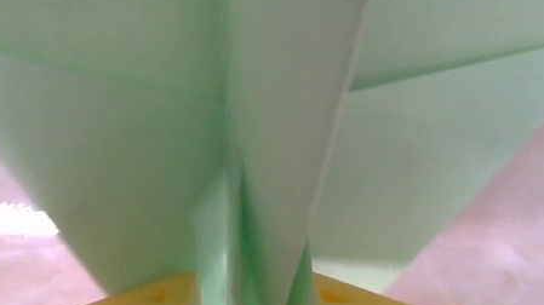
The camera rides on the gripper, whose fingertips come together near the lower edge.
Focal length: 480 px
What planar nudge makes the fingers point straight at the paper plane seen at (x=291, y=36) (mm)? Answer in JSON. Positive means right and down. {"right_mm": 8, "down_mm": -48}
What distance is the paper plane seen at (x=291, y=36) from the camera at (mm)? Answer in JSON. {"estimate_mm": 84}
